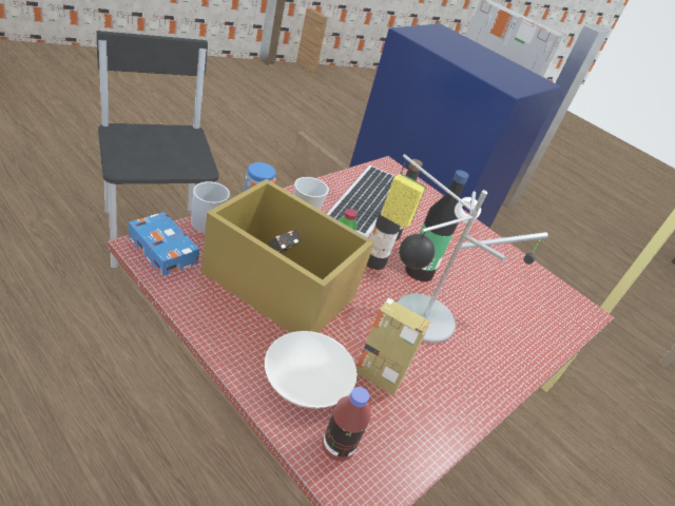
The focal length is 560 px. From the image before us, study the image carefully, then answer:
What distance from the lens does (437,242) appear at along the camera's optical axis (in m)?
1.338

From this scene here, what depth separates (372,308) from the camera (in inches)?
51.28

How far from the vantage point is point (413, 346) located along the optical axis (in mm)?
1031

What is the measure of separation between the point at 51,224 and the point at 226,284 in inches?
64.15

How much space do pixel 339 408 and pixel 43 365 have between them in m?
1.445

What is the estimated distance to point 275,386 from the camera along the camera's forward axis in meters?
1.048

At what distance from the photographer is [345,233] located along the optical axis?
1.230 metres

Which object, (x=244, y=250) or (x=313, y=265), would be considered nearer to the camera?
(x=244, y=250)

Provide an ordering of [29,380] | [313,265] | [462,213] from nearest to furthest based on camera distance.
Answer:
1. [462,213]
2. [313,265]
3. [29,380]

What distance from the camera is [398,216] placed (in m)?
1.178

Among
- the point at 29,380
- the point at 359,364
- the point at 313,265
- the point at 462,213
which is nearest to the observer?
the point at 359,364

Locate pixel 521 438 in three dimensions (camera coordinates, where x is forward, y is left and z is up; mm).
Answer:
(2184, -713, -718)

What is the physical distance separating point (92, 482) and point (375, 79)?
211.4 centimetres

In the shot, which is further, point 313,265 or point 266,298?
point 313,265

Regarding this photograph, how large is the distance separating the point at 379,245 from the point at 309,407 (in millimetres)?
486

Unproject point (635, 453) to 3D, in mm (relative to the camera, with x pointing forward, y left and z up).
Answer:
(2257, -1189, -802)

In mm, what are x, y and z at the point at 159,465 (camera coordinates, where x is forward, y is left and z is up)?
(1766, 564, -675)

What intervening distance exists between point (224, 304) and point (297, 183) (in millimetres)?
437

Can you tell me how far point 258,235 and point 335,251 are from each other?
0.226 m

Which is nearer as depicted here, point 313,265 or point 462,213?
point 462,213

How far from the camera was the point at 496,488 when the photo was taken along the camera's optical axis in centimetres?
198.9

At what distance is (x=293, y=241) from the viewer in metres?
1.205

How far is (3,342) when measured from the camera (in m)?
1.969
